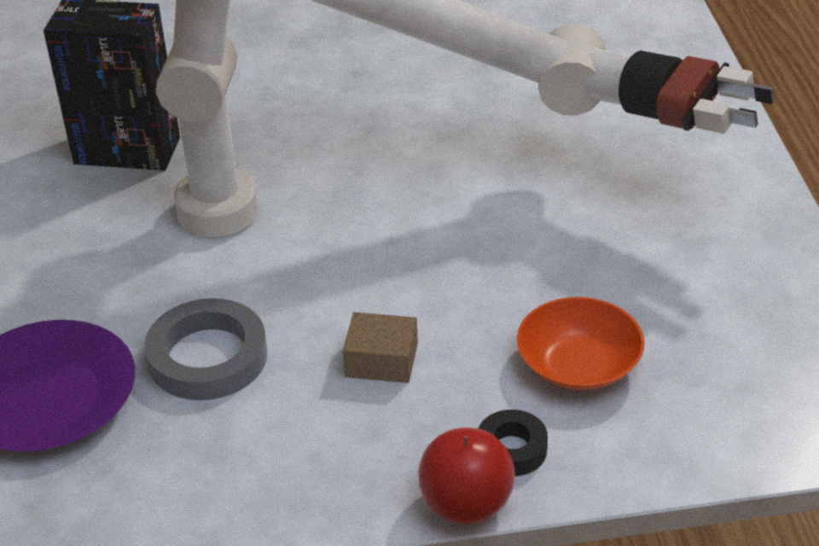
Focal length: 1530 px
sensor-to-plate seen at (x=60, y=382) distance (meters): 1.44
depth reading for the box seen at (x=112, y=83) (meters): 1.62
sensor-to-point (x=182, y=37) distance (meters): 1.46
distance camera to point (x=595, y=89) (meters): 1.53
